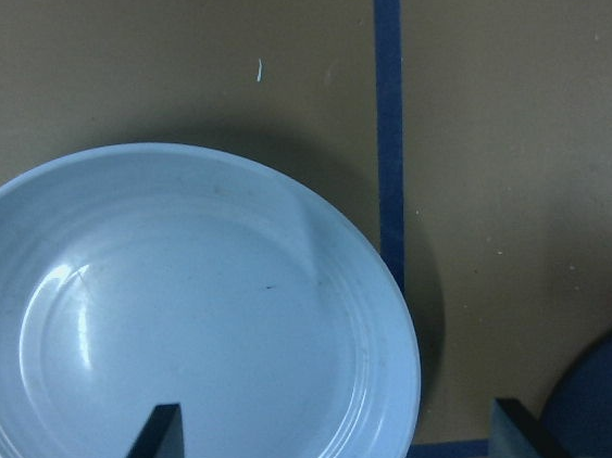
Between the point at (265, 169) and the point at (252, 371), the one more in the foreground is the point at (265, 169).
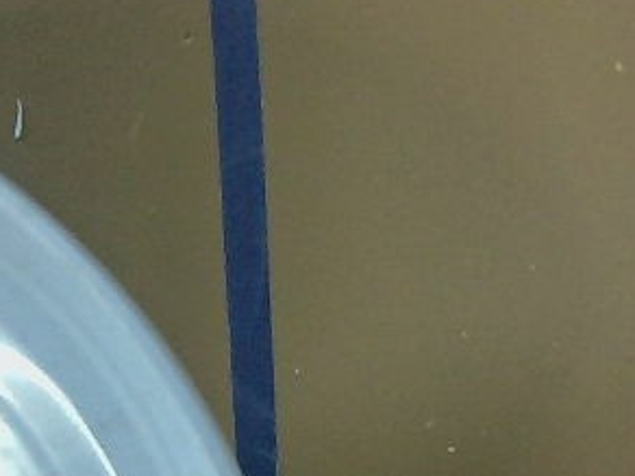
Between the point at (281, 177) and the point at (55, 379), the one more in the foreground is the point at (55, 379).
